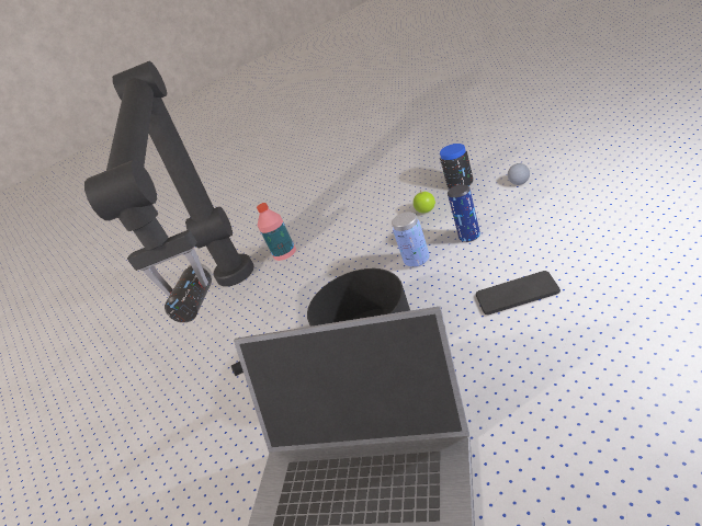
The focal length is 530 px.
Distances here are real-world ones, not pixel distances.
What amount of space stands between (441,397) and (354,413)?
0.149 meters

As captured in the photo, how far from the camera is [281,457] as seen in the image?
0.919 metres

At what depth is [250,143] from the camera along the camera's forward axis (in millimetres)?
2457

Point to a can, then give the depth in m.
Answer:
[464, 213], 1.216 m

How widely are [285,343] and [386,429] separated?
0.218m

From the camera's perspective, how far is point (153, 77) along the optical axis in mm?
1252

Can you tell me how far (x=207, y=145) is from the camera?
2.661 m

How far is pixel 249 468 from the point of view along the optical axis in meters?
0.938

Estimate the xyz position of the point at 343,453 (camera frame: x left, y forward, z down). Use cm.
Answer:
(1.2, 88.3, 32.0)

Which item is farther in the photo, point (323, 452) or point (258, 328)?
point (258, 328)

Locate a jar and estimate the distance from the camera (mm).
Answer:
[455,166], 1430 mm

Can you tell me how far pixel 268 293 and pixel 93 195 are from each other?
53.4cm

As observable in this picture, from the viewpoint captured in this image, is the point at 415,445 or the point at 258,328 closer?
the point at 415,445

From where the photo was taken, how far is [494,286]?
1098mm

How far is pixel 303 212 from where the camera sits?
1692 mm

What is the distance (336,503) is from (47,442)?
2.489 ft

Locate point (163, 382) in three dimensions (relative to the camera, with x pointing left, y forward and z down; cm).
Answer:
(43.3, 121.7, 27.8)

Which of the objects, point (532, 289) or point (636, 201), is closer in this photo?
point (532, 289)

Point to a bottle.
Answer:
(274,233)

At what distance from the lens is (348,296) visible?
3.765 ft
